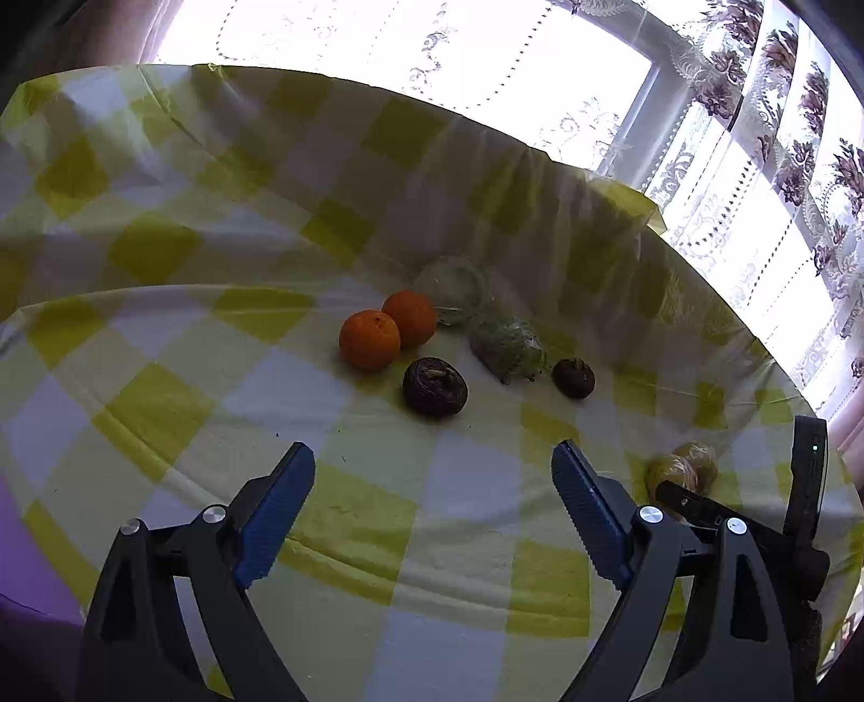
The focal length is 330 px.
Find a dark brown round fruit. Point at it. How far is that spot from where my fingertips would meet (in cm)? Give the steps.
Where the fingertips would meet: at (433, 445), depth ~ 13.1 cm
Dark brown round fruit: at (433, 386), depth ~ 19.2 cm
Ahead = object depth - fingertip depth = 19.2 - 13.1 = 6.1 cm
Right of the fingertips ~ 0.0 cm
Down from the fingertips ~ -1.9 cm
Total distance = sqrt(ahead**2 + right**2 + down**2) = sqrt(6.1**2 + 0.0**2 + (-1.9)**2) = 6.4 cm
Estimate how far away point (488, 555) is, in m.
0.144
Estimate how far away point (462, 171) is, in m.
0.256
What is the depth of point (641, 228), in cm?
26.8
